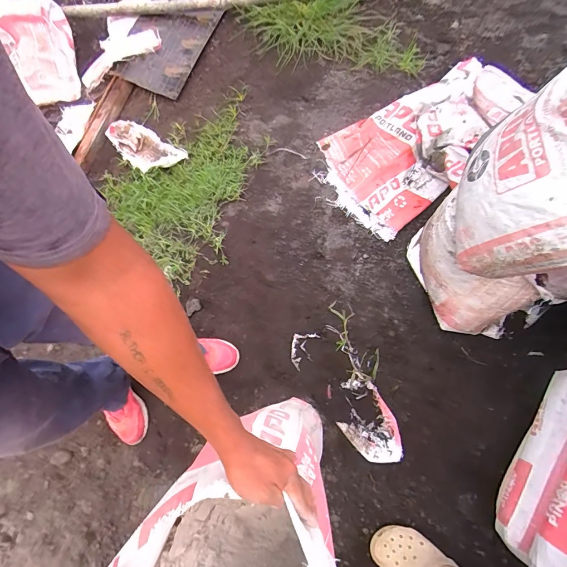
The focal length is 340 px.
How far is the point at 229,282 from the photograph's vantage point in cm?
111.7

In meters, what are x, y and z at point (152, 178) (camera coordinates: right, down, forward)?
(-0.477, -0.382, 1.253)

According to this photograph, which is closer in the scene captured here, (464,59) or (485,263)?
(485,263)

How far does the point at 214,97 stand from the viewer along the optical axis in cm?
135.6

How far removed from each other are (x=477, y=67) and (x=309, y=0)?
2.356 feet

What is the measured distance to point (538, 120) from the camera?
0.61 metres

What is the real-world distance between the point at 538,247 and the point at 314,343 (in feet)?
1.91

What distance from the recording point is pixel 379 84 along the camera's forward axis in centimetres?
137.1

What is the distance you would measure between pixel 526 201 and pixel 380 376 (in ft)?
1.75

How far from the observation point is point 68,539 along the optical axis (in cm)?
90.4

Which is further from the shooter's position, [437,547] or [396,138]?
[396,138]

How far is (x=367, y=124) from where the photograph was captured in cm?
122.1

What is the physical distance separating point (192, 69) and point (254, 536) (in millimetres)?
1586

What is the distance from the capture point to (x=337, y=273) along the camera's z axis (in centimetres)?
108.6

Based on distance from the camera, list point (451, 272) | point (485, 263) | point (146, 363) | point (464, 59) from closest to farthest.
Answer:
point (146, 363)
point (485, 263)
point (451, 272)
point (464, 59)

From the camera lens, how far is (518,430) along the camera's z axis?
817 millimetres

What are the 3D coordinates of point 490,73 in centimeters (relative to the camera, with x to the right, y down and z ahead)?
(74.0, -74.8, 122.8)

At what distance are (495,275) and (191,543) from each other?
749mm

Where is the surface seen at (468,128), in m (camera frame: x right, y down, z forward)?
(0.588, -0.493, 1.093)

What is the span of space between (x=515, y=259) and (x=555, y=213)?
0.360ft

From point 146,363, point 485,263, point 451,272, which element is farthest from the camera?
point 451,272

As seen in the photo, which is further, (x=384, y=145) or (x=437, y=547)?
(x=384, y=145)

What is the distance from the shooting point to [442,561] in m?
0.74
